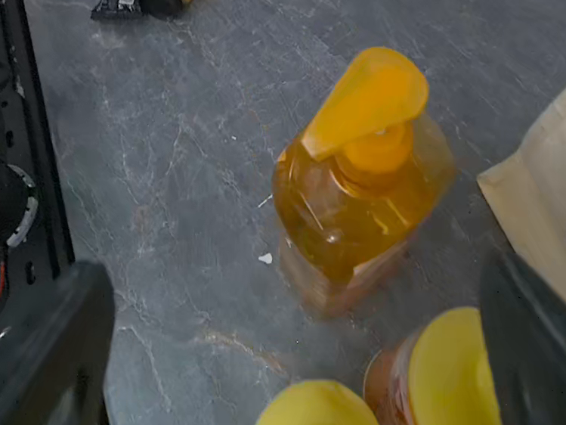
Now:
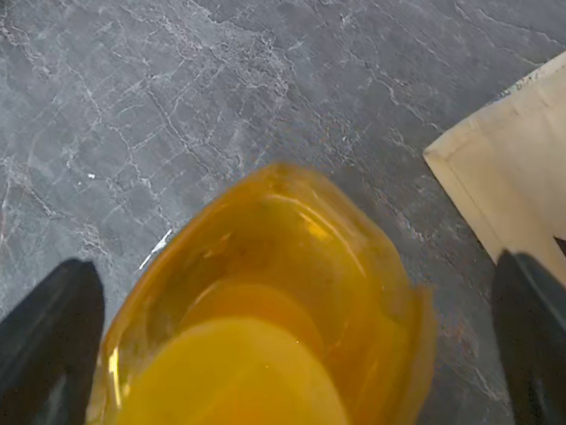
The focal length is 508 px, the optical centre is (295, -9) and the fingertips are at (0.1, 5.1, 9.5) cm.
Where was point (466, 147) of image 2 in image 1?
[511, 177]
